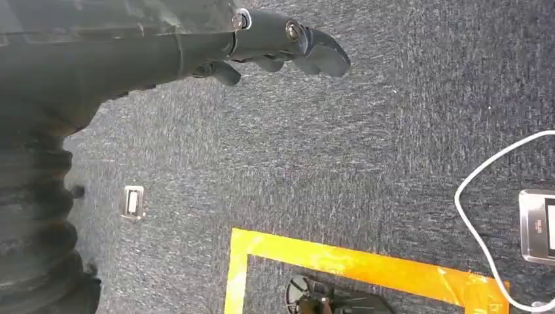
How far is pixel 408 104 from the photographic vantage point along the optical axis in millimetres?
588

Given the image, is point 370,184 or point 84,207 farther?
point 84,207

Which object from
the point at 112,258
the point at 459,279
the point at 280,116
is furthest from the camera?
the point at 112,258

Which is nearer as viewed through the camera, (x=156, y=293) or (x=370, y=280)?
(x=370, y=280)

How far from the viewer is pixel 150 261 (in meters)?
1.011

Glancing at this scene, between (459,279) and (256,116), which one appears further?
(256,116)

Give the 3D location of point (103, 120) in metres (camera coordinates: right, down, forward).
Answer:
(-0.799, -0.175, 1.305)

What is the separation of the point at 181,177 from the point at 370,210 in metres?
0.627

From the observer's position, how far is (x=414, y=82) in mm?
588

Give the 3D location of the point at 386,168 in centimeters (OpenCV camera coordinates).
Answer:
(23.0, 2.1, 59.5)

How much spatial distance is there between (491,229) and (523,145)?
15.3 cm

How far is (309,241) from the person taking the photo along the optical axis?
2.182ft

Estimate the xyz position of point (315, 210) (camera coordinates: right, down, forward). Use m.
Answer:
(0.090, 0.123, 0.667)

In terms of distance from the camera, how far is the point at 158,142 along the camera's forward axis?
41.20 inches

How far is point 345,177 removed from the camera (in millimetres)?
638

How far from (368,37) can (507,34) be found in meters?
0.259

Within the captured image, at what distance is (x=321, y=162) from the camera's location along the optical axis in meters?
0.673

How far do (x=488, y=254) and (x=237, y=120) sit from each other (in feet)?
2.143

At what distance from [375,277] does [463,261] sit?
0.161 metres

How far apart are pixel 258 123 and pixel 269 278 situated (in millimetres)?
407

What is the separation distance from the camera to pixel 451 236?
0.519 meters

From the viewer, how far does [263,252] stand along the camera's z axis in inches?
29.03

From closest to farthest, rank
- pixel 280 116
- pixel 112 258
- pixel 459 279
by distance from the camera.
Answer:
pixel 459 279
pixel 280 116
pixel 112 258
